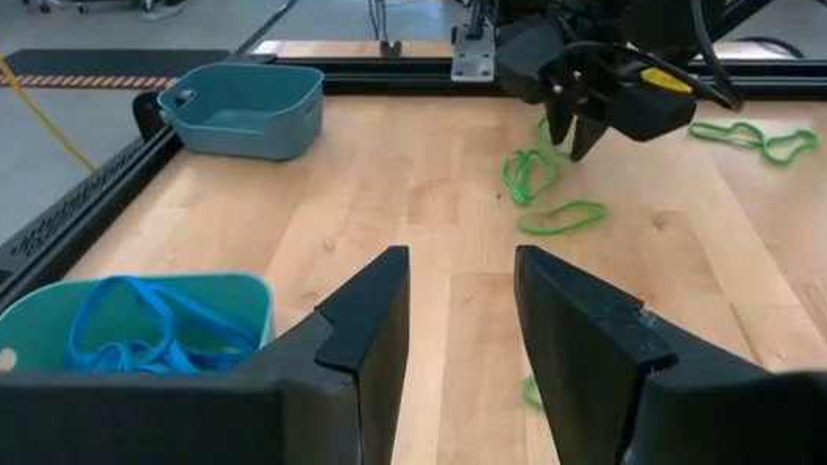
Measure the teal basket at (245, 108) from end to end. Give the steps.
Real size ~ 16.2 cm
Endpoints: (160, 106), (322, 115)
Size in the image = sqrt((322 - 160)**2 + (115 - 106)**2) = 162 px
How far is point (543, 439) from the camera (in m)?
0.272
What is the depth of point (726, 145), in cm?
48.9
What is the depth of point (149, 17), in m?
3.698
